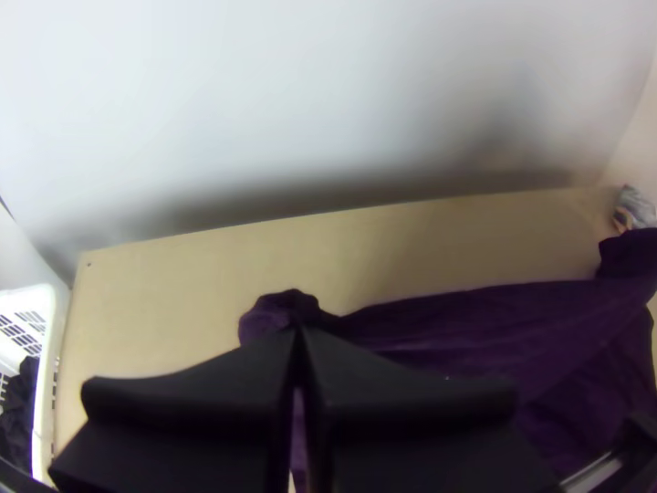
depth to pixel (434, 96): 517mm
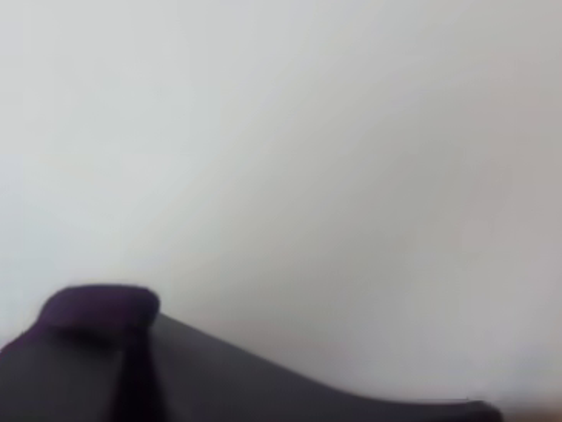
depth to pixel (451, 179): 748mm
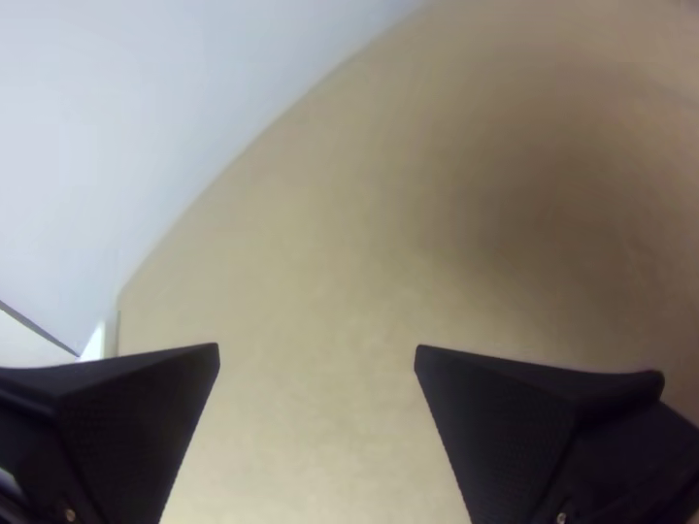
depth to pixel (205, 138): 648mm
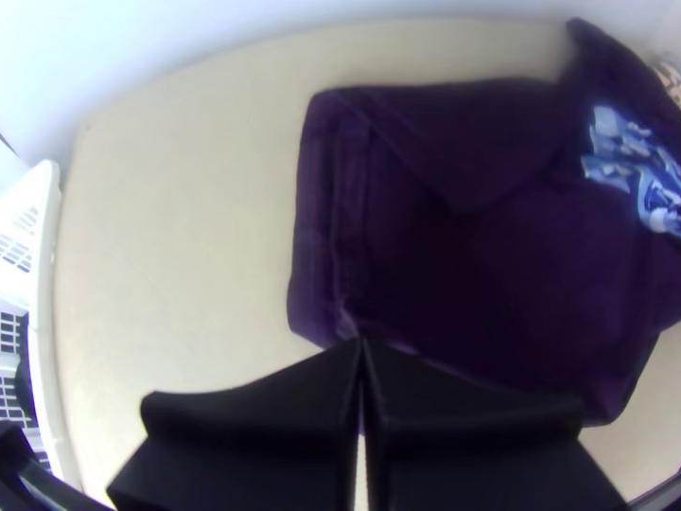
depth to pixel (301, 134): 269mm
